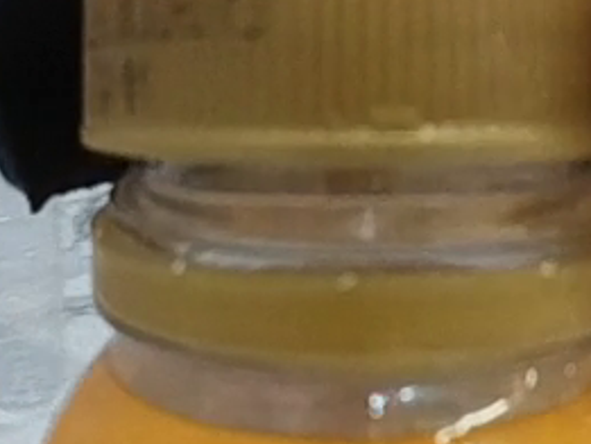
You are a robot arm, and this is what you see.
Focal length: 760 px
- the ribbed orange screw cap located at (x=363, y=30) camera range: 4.9 cm
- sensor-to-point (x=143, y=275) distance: 6.2 cm
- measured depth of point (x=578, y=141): 5.3 cm
